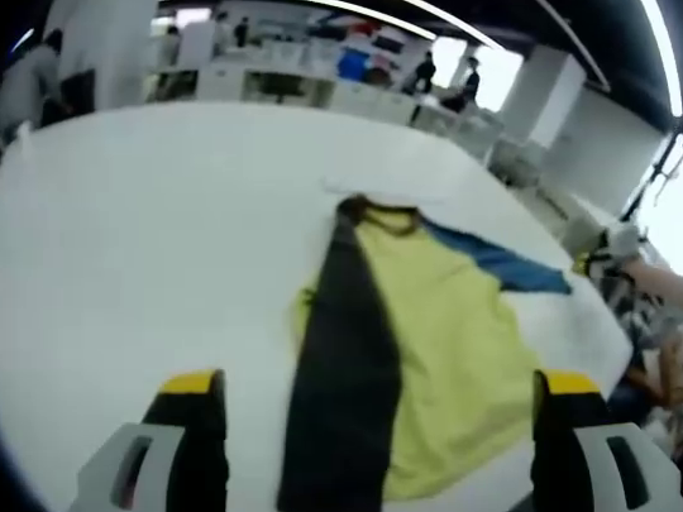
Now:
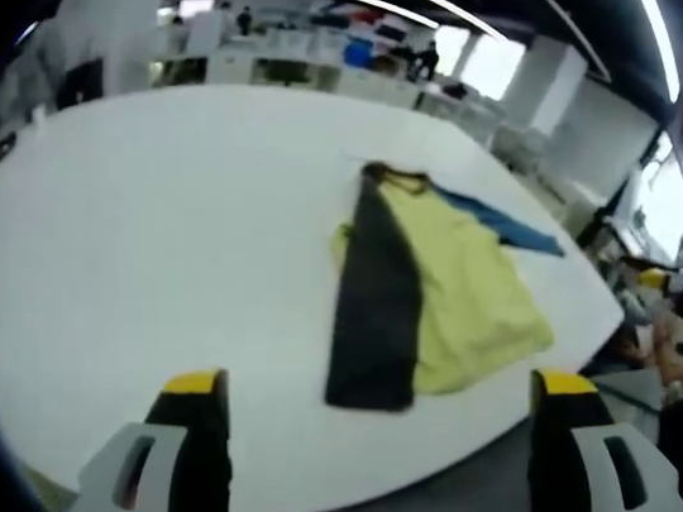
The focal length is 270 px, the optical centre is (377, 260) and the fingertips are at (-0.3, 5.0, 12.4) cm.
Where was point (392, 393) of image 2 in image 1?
[358, 500]
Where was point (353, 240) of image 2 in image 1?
[316, 309]
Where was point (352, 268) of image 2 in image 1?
[312, 347]
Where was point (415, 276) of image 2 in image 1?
[392, 351]
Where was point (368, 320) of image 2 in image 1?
[330, 414]
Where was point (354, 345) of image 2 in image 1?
[312, 444]
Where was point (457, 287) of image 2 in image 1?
[443, 360]
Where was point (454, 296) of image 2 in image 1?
[439, 373]
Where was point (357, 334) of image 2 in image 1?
[315, 432]
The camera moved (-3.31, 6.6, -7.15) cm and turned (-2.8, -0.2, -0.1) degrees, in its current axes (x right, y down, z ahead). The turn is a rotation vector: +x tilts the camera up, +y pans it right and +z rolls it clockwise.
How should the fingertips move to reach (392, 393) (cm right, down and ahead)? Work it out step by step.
Match in image 1: (358, 500)
Lens distortion: too large to triangulate
Depth by eye: about 24.1 cm
Right of the camera: about 1.5 cm
Down from the camera: about 13.1 cm
Offset = (right, down, depth) - fingertips = (1.5, 13.1, 24.1) - (-0.3, 5.0, 12.4) = (1.8, 8.1, 11.7) cm
Between the fingers? no
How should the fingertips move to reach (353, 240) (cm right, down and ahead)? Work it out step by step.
Match in image 1: (316, 309)
Lens distortion: small
With the camera's turn undone = (316, 309) rotated by (2.8, 0.2, 0.1) degrees = (317, 295)
Disparity in y = 295 - 240 = 55 px
Pixels from centre = 295 - 260 = 35 px
Depth = (focal length * move down - pixels from centre * move ahead) / disparity = (270 * 6.6 - 35 * (-7.15)) / 55 = (1782 - (-250.25)) / 55 = 2032.25 / 55 = 37.0 cm
Right of the camera = (x - centre x) * depth / focal length = (353 - 377) * 37.0 / 270 = -3.3 cm
Down from the camera = (y - centre y) * depth / focal length = (240 - 260) * 37.0 / 270 = -2.7 cm
Offset = (right, down, depth) - fingertips = (-3.3, -2.7, 37.0) - (-0.3, 5.0, 12.4) = (-3.0, -7.7, 24.6) cm
Between the fingers? no
